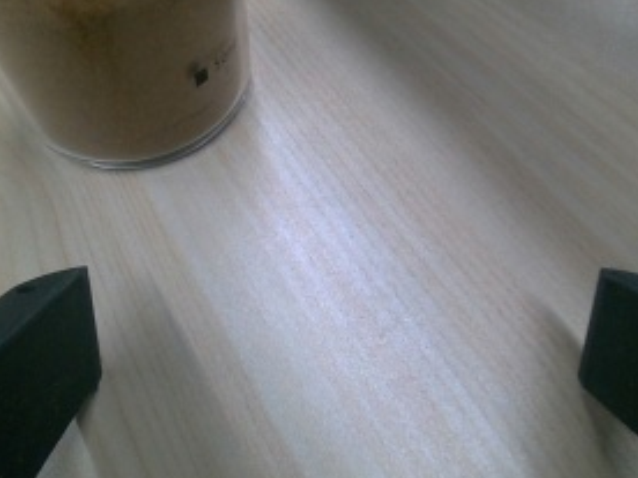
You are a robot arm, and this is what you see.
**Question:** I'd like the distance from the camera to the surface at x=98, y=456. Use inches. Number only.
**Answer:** 4.8

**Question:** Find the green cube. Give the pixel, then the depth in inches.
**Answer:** Not found.

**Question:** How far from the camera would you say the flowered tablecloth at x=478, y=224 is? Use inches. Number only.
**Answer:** Not found.

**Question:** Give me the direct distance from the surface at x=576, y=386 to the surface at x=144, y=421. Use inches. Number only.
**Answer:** 4.4

